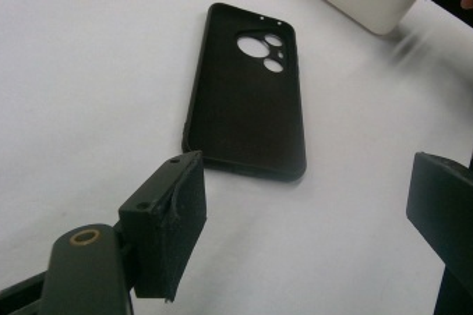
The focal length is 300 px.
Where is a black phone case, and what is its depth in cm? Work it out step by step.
Position in the image: (244, 121)
Endpoints: (195, 81), (300, 103)
Size in pixels = sqrt((300 - 195)^2 + (103 - 81)^2) = 107 px
Actual size ≈ 8.0 cm
Depth = focal length * actual size / size in pixels = 300 * 8.0 / 107 = 22.4 cm
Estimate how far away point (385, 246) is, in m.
0.193
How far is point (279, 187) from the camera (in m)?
0.190
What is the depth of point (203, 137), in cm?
18.9
